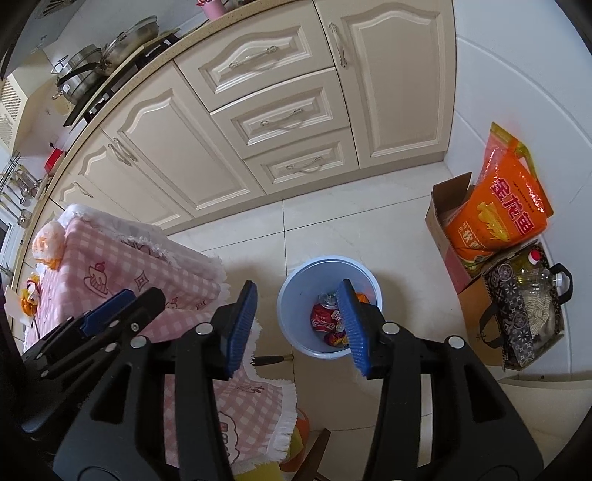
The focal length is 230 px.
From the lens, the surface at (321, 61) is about 0.503 metres away.
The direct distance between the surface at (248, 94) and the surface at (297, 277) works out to 0.538 metres.
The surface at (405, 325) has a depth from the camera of 0.630 metres.
